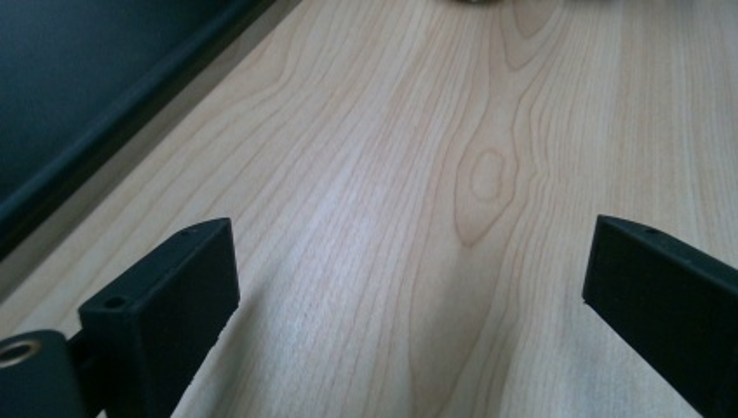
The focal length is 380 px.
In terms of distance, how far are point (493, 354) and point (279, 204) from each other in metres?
0.09

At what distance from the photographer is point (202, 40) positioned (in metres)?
0.17

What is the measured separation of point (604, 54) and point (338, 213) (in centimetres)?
17.9

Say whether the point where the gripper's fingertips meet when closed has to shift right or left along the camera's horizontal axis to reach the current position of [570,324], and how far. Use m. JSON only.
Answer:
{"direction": "right", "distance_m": 0.061}

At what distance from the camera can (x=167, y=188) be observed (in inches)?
5.70

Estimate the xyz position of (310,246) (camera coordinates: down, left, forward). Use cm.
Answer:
(1.4, 2.2, 13.9)

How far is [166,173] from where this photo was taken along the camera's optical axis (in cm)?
14.8

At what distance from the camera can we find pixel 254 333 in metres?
0.12

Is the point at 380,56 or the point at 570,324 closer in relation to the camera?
the point at 570,324

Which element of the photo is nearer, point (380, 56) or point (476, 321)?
point (476, 321)

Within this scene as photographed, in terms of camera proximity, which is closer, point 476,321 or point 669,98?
point 476,321

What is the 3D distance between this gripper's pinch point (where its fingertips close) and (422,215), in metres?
0.04

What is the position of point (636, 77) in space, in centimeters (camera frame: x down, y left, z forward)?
(-7.1, -14.4, 20.2)

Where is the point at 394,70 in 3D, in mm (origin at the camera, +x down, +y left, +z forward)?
(-69, -12, 187)

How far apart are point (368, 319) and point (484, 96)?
0.401 ft

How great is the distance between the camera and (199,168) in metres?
0.15

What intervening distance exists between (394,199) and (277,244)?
0.05 metres

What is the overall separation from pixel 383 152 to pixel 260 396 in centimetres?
10.2

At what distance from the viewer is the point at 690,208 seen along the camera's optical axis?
0.528ft

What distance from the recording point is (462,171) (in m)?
0.16

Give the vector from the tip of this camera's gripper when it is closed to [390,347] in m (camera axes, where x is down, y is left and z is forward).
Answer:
(0.038, 0.003, 0.010)

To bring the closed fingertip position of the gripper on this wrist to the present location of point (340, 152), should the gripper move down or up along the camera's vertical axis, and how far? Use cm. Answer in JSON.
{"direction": "up", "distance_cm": 3.1}

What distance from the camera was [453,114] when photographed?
0.18m

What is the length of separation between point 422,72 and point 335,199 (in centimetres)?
8.5

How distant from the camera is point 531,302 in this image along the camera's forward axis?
5.32 inches
